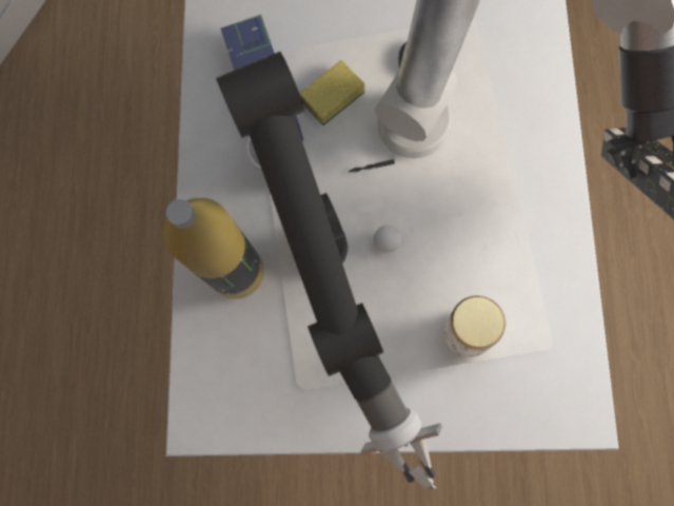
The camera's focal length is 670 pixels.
Question: How far from the camera would you say the box at (x=670, y=180) is?
A. 29.6 cm
B. 75.7 cm
C. 47.3 cm
Answer: B. 75.7 cm

Question: Can you tell me whether the can at (x=474, y=326) or the sponge at (x=332, y=92) is closer to the camera?
A. the can
B. the sponge
Answer: A. the can

Question: Determine the additional camera distance of the surface at (x=100, y=459) over the bottle at (x=213, y=247).
A. 167.9 cm
B. 273.3 cm
C. 445.0 cm
D. 103.1 cm
Answer: D. 103.1 cm

Question: Find the depth of the surface at (x=337, y=378).
A. 230.9 cm
B. 101.1 cm
C. 152.8 cm
Answer: B. 101.1 cm

